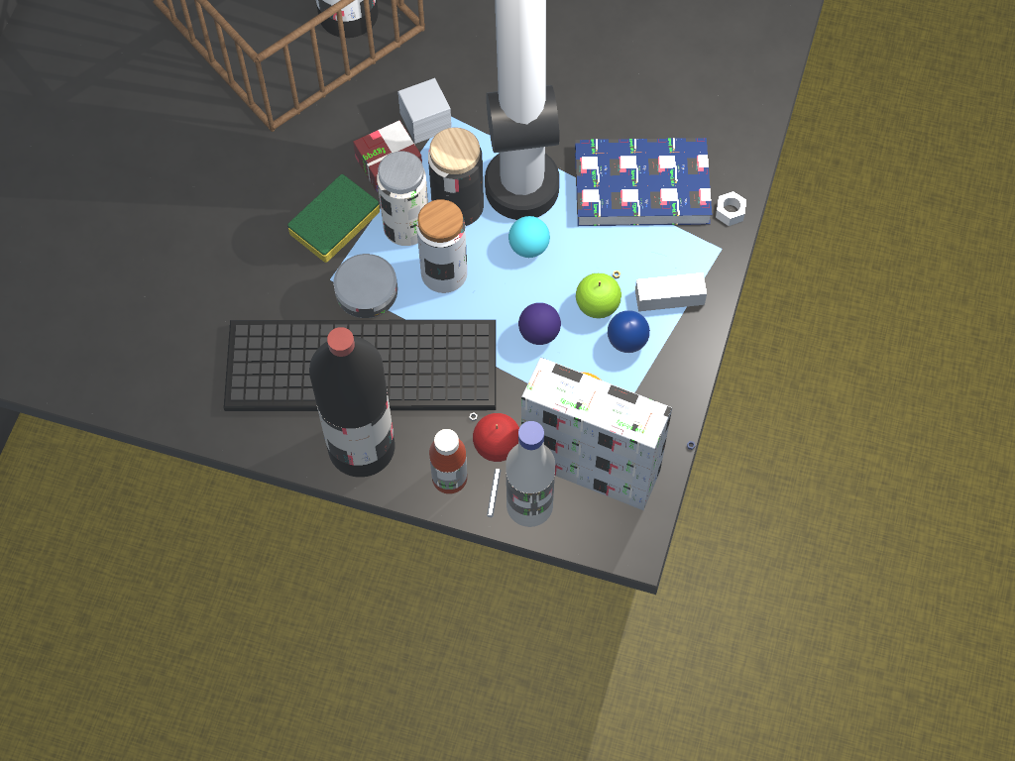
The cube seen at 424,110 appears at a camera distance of 2.5 meters.
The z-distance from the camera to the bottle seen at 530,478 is 2.1 meters.
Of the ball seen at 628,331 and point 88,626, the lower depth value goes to the ball seen at 628,331.
